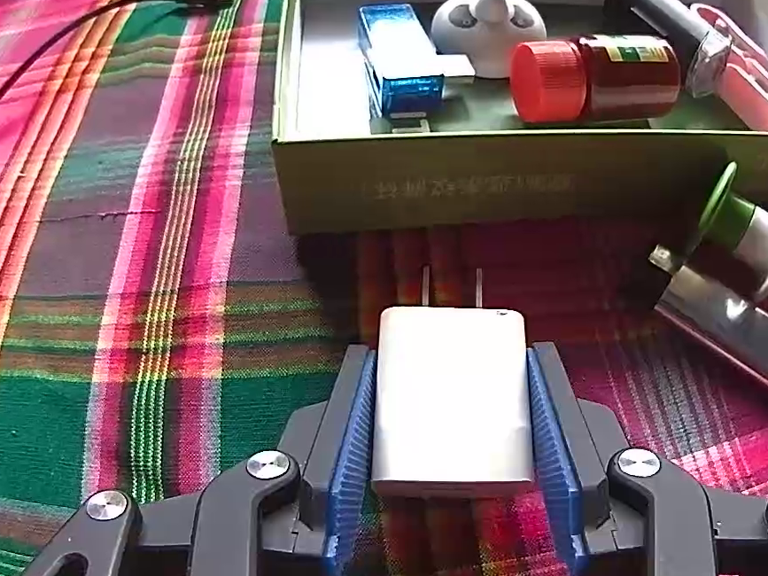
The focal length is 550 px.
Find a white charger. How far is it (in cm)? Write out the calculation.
Location: (449, 390)
Opposite edges: (376, 382), (526, 382)
Span in pixels = 526 - 376 = 150 px
Real span ≈ 3.1 cm
Distance = focal length × real span / span in pixels = 550 × 3.1 / 150 = 11.4 cm
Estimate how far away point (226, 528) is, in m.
0.061
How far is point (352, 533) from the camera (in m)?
0.077
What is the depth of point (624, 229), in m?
0.168
